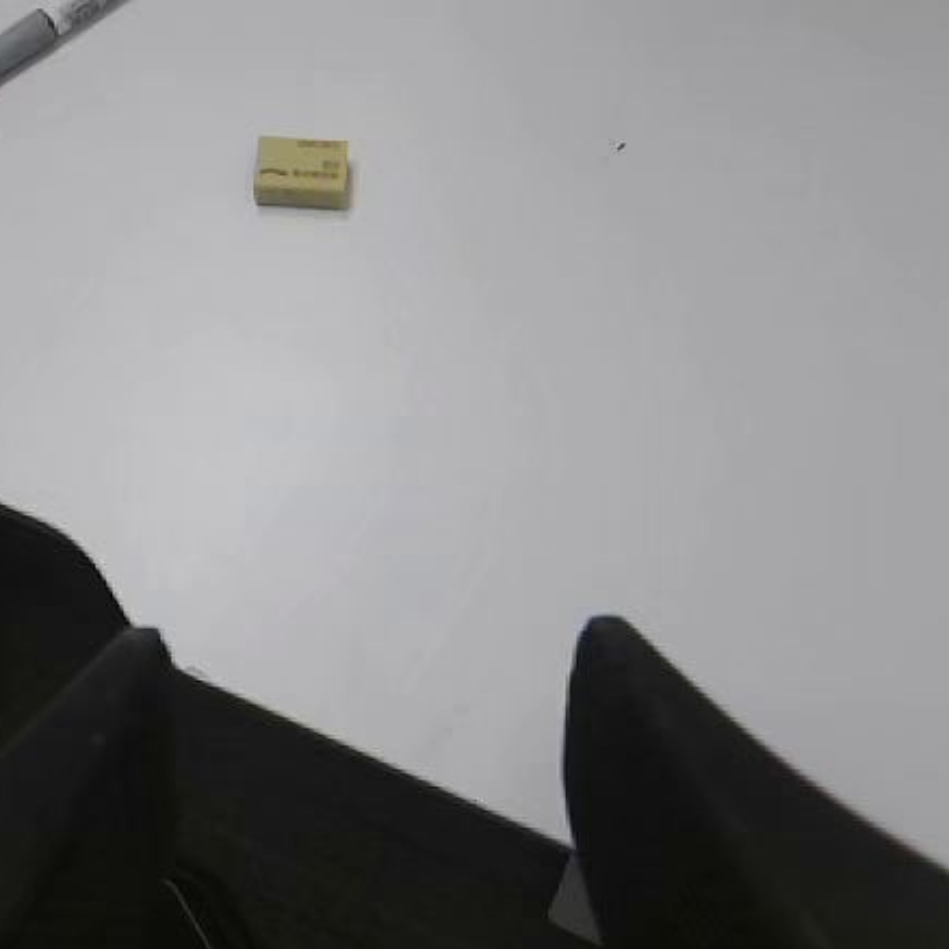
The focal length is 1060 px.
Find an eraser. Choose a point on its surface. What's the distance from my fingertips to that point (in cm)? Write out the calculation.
Where the fingertips would meet: at (377, 702), depth ~ 12.1 cm
Eraser: at (300, 172), depth ~ 36.5 cm
Ahead = object depth - fingertip depth = 36.5 - 12.1 = 24.4 cm
Right of the fingertips ~ -2.9 cm
Down from the fingertips ~ -13.1 cm
Total distance = sqrt(ahead**2 + right**2 + down**2) = sqrt(24.4**2 + (-2.9)**2 + (-13.1)**2) = 27.8 cm
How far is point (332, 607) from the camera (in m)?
0.32
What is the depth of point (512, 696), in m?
0.32
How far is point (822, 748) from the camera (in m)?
0.31
